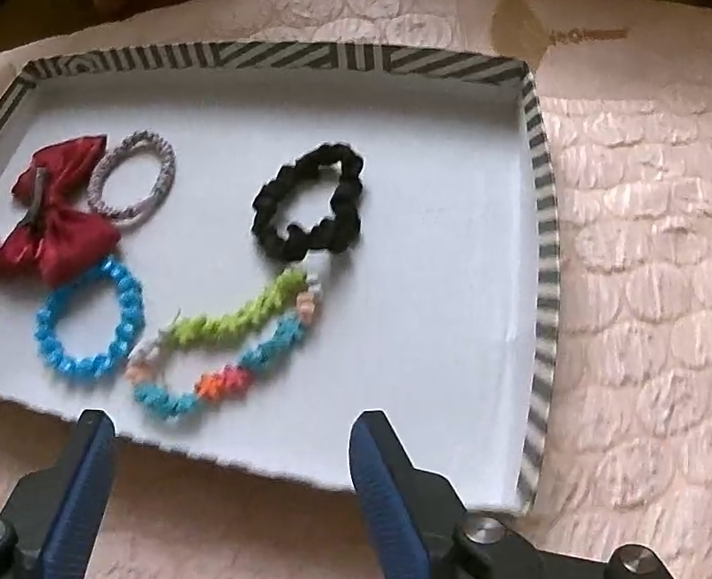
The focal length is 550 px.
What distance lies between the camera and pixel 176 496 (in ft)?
0.664

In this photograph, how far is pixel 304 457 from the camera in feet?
0.685

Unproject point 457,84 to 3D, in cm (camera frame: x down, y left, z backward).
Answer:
(-11.1, -6.0, -28.7)

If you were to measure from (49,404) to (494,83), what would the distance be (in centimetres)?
28.1

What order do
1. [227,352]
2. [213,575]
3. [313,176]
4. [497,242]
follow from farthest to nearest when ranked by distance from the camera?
[313,176] > [497,242] > [227,352] > [213,575]

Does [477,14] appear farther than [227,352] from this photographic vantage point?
Yes

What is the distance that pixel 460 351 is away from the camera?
0.228 meters

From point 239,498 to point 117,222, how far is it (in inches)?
6.25

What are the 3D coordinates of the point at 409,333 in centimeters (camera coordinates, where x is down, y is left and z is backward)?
(1.8, -2.3, -23.4)

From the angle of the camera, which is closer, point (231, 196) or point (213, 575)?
point (213, 575)

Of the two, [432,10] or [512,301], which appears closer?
[512,301]

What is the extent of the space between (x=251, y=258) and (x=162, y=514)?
0.404 ft

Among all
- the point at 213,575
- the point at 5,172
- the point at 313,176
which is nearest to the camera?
the point at 213,575

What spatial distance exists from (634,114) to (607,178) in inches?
2.52

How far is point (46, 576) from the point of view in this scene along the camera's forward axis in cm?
6.3

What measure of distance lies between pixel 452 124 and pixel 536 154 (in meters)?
0.058

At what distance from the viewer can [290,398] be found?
221 mm

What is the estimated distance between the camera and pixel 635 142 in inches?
11.36

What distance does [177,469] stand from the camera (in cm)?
20.8

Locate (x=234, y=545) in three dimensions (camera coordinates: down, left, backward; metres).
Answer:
(0.100, 0.043, -0.193)

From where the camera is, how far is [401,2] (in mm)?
322

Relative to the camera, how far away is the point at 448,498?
0.093 metres

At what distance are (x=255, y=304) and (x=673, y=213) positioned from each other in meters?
0.227
